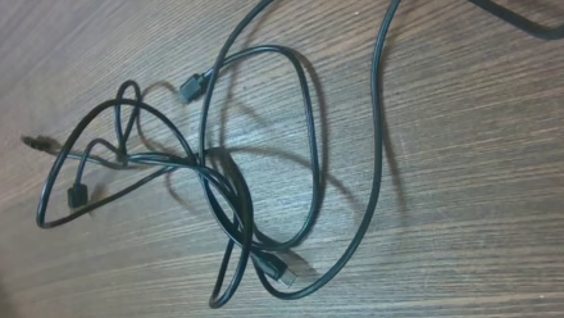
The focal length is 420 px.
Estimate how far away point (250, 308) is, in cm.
24.9
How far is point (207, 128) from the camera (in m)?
0.255
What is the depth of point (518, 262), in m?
0.169
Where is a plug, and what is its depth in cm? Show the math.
Location: (267, 260)
Opposite edges: (256, 253), (293, 282)
Span in the image = √((293 − 256)² + (282 − 253)²) = 47 px
Actual span ≈ 2.7 cm
Depth = focal length × actual span ÷ span in the image = 420 × 2.7 ÷ 47 = 24.1 cm
